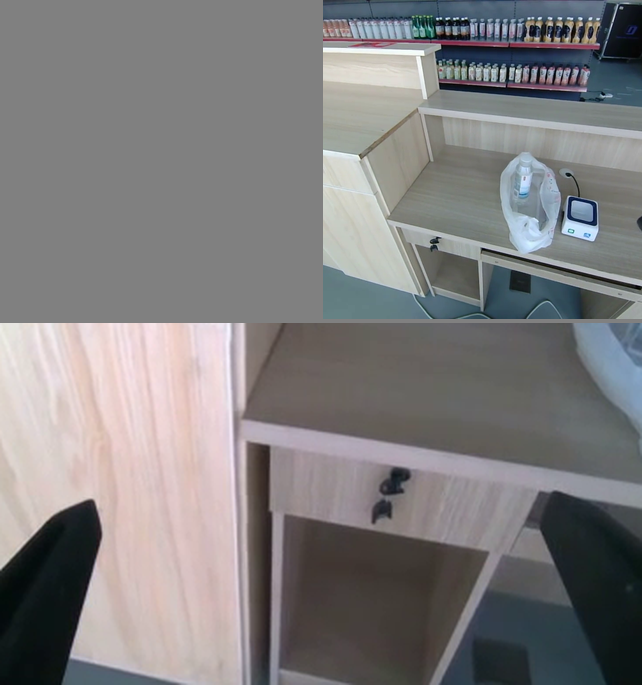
From this vantage point, how far off is the cabinet near column 55, row 425 (millimeters)? Number only.
=> 641
What's the range from the camera to the point at column 32, row 474 (millimeters)? Number only.
=> 699
depth from camera for the point at column 523, row 589
Use millimeters. Number only.
=> 1278
Give an estimate of the distance between the point at column 239, row 408 and the cabinet near column 55, row 425. Use millimeters. Number only.
=> 222
Tell me how far into the scene the point at column 219, row 614 sits, measured from the camera. Use millimeters. Number only.
=> 844
